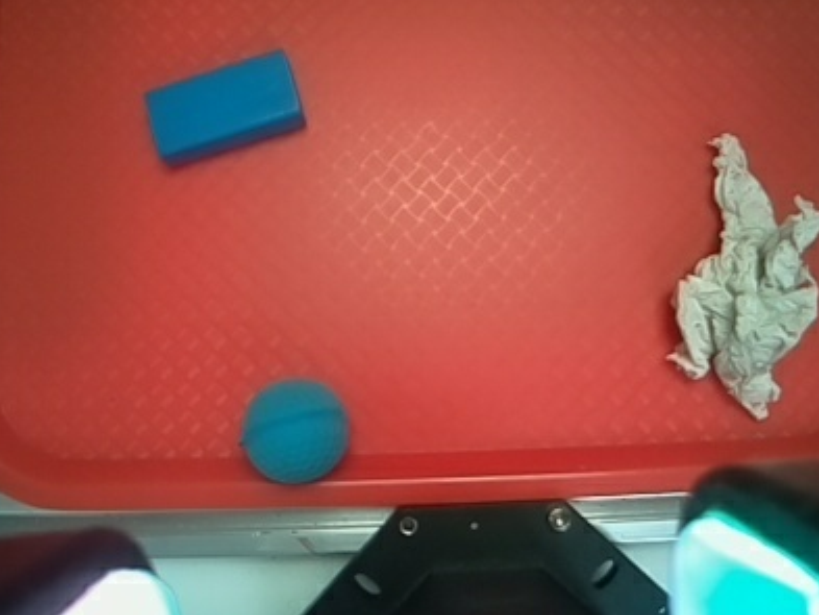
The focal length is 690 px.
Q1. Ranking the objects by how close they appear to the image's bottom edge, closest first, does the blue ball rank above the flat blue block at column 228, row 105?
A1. yes

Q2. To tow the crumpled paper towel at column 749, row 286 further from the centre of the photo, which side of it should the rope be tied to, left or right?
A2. right

